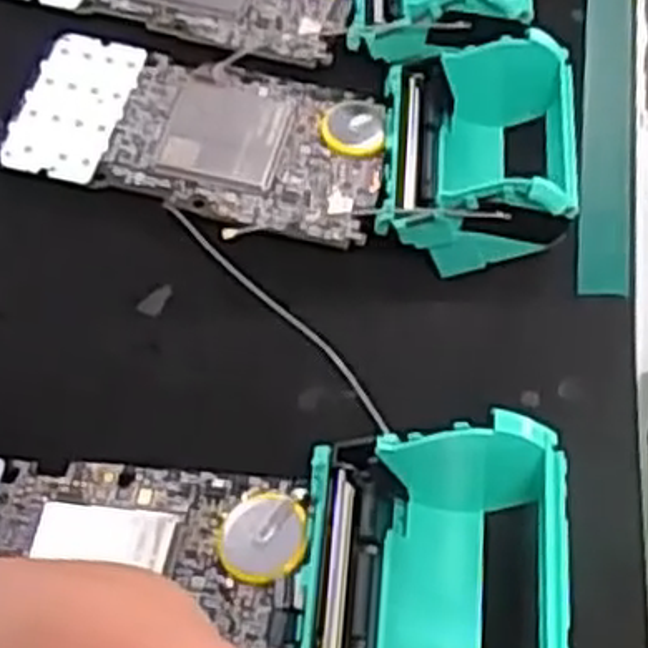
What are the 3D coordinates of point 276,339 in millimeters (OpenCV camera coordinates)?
(-14, 5, 325)

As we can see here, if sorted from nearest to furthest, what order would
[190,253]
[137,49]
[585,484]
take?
1. [585,484]
2. [190,253]
3. [137,49]

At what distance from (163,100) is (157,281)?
7.7 cm

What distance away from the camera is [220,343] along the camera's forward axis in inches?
12.90

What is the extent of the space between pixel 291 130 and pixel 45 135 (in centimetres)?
8.7

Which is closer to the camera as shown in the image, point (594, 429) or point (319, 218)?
point (594, 429)

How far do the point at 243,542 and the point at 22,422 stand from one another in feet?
0.265

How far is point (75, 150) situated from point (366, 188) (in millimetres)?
102

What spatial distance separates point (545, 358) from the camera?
0.301 meters

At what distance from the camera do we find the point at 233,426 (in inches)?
11.98

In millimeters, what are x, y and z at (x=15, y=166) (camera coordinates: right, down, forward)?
(-107, -54, 392)

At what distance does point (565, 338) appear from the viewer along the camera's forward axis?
302 millimetres

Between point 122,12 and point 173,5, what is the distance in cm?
1.9

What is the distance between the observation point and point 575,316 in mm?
305

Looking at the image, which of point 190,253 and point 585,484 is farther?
point 190,253

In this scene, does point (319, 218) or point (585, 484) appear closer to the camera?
point (585, 484)

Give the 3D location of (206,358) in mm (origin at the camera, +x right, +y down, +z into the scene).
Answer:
(-34, 10, 325)

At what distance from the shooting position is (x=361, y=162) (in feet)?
1.285

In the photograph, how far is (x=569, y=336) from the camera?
30.2cm

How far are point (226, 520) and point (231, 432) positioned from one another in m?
0.027

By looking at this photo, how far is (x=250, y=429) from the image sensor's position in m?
0.303

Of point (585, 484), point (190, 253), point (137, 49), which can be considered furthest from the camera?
point (137, 49)

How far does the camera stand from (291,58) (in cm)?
41.5
